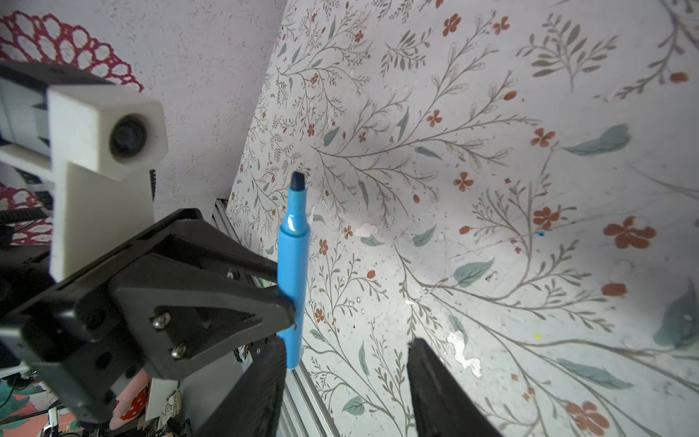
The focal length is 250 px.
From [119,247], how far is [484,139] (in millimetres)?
244

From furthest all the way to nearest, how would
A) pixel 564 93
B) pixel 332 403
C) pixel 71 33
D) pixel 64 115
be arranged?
pixel 71 33 > pixel 332 403 > pixel 564 93 > pixel 64 115

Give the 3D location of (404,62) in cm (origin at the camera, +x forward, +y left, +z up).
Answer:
(25.1, -5.9, 14.4)

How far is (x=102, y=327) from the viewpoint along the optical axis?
10.7 centimetres

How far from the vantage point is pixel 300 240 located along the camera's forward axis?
4.32 inches

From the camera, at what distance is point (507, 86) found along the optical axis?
7.08 inches

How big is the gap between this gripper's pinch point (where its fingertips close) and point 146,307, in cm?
9.4

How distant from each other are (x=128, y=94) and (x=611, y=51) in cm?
25.6

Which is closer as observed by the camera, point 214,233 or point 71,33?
point 214,233

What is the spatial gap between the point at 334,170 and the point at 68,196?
0.24 metres

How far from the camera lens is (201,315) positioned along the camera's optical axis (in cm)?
13.9

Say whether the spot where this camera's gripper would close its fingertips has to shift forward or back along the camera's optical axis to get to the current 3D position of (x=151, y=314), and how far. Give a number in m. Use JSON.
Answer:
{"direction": "forward", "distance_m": 0.020}

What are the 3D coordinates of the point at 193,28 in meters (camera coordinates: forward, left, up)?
(0.467, 0.296, 0.331)

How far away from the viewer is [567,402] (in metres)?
0.14

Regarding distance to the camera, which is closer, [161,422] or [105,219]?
[105,219]

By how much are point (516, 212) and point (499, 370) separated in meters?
0.10

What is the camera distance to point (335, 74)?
332 mm

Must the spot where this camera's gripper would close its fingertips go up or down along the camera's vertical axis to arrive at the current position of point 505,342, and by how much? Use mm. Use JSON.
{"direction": "down", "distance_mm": 31}

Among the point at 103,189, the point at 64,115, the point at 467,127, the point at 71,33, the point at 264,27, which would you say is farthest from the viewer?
the point at 264,27

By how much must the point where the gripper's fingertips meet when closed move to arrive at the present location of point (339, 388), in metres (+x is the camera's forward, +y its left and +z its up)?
(0.168, 0.008, -0.126)

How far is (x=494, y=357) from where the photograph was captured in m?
0.17

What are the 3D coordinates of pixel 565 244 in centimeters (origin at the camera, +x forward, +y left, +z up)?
(14.7, -13.2, -1.8)

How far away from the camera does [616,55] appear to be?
14.1cm

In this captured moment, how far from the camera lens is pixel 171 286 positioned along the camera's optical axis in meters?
0.11

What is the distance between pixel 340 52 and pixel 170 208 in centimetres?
51.5

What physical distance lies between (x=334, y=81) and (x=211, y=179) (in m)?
0.43

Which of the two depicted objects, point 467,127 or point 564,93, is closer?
point 564,93
